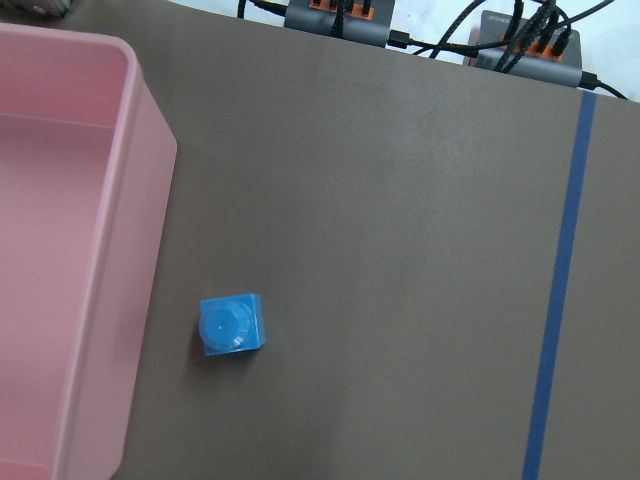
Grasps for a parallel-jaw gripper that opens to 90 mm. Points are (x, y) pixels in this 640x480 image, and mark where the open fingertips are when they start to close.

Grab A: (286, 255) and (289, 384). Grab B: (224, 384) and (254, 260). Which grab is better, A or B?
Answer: B

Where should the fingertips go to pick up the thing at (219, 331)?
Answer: [[188, 330], [277, 317]]

